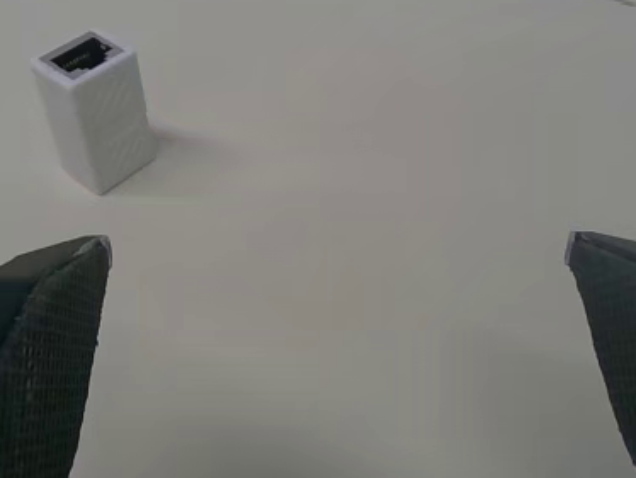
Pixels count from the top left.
Of the surface at [172, 174] and the white coupler seen at [94, 109], the more remote from the camera is the surface at [172, 174].
By my estimate, the surface at [70, 392] is 8.4 cm from the camera.
By my estimate, the surface at [73, 73] is 16.3 cm from the camera.
Measured from the camera, the surface at [628, 271] is 8.7 cm away.
The distance of the white coupler seen at [94, 109] from the surface at [82, 397] is about 9.8 cm.
